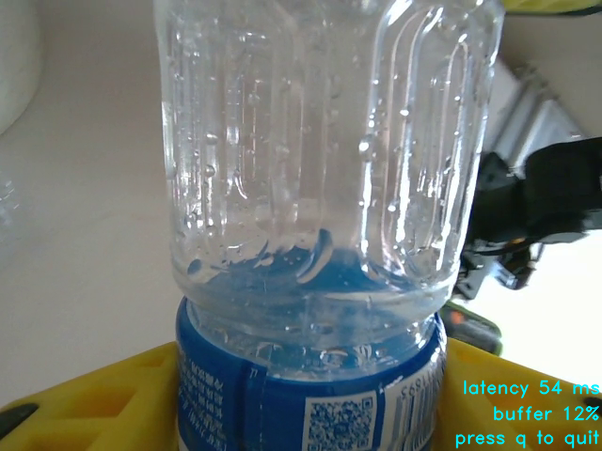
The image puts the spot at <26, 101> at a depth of 10.6 inches.
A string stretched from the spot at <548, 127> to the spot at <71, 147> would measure 24.7 inches.
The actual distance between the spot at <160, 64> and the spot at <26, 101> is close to 4.2 inches.
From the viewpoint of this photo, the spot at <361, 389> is 1.7 inches away.
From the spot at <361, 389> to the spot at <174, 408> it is 2.0 inches.
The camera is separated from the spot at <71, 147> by 11.1 inches.
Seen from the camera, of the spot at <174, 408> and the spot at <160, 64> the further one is the spot at <160, 64>.
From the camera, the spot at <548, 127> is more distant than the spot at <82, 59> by 10.3 inches.
